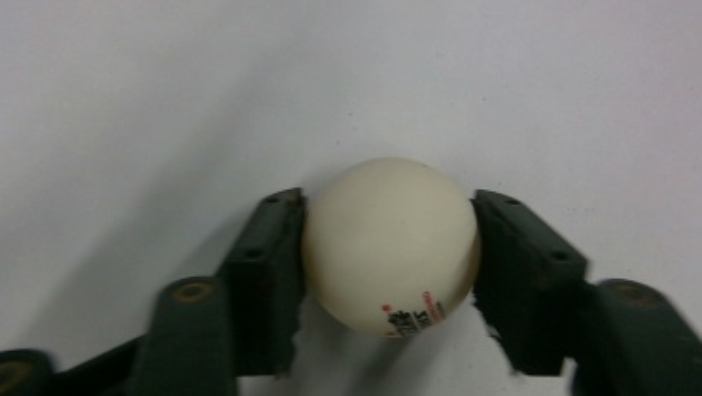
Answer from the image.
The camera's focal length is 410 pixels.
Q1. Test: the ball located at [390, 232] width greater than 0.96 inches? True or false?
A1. True.

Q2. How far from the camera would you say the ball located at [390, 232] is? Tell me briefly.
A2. About 3.0 inches from the camera.

